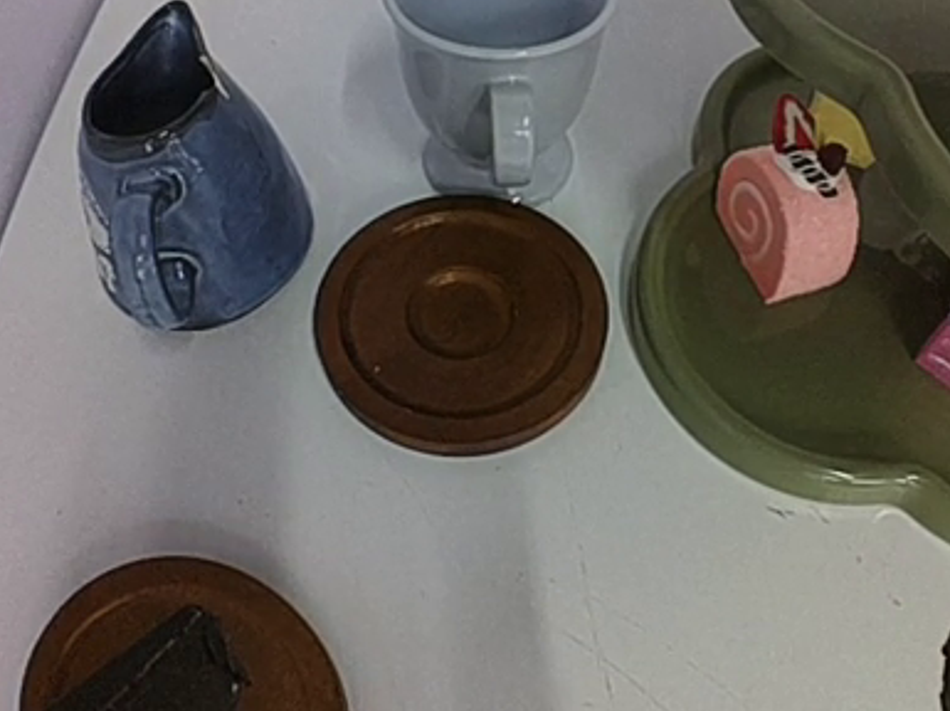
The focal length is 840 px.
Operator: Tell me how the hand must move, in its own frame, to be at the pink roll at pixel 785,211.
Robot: 70 millimeters to the right, then 37 millimeters down, then 221 millimeters forward
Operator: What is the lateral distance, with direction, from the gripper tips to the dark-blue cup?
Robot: 137 millimeters to the left
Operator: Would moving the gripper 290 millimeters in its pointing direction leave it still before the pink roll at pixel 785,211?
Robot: no
